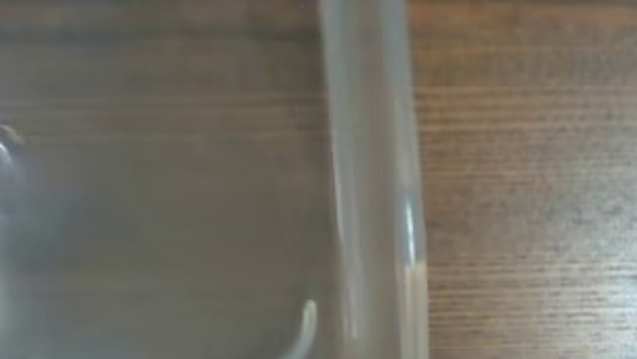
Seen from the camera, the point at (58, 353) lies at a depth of 19.7 centimetres.
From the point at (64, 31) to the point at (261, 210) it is 6.2 centimetres.
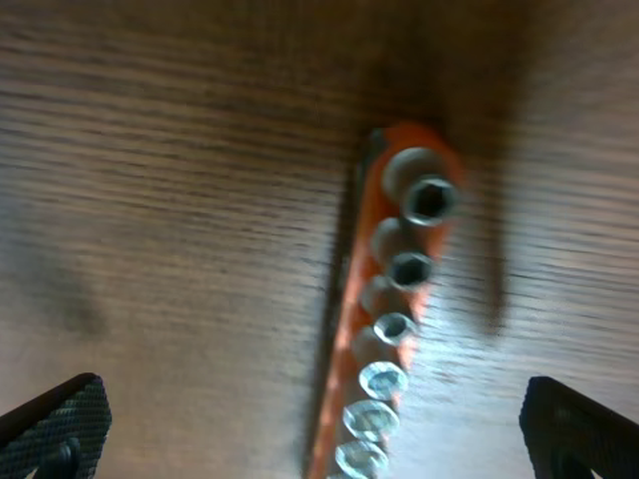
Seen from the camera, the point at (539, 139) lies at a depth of 8.3 centimetres.
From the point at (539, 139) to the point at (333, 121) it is 4.0 centimetres.
